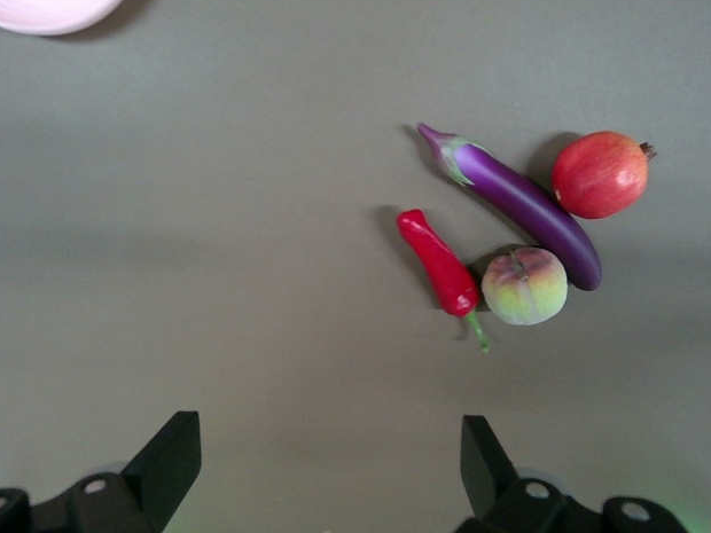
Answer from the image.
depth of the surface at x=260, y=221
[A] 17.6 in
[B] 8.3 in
A
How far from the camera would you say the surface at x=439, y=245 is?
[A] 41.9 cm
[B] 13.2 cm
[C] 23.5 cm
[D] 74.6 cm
A
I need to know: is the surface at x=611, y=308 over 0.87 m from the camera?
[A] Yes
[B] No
B
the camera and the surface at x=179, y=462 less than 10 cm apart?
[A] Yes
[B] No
B
